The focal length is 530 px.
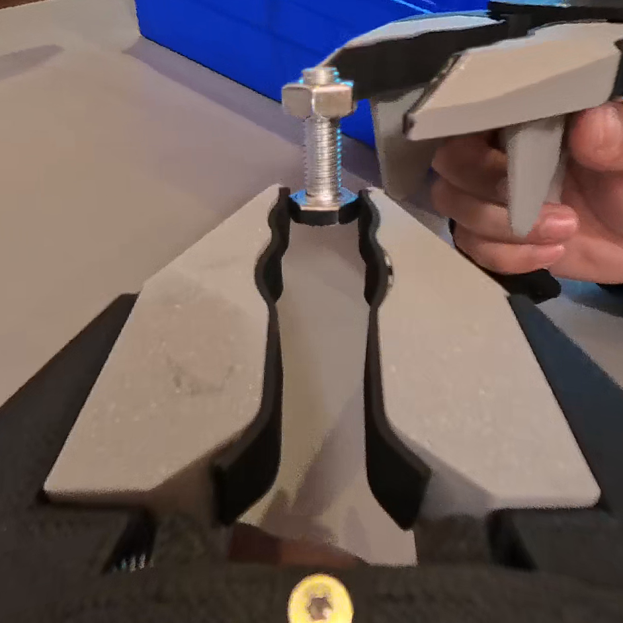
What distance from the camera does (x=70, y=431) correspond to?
7.4cm

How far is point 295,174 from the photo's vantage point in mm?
325

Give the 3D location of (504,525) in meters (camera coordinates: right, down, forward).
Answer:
(0.023, 0.024, 0.066)

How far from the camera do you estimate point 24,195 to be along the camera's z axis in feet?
0.892

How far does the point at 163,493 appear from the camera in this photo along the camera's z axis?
0.068 meters

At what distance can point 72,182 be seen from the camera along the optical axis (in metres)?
0.285

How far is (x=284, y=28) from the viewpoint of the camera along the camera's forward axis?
0.332 m

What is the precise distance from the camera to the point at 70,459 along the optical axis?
0.071 meters

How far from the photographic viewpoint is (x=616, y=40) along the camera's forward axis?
12.9 centimetres

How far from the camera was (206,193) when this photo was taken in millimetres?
298
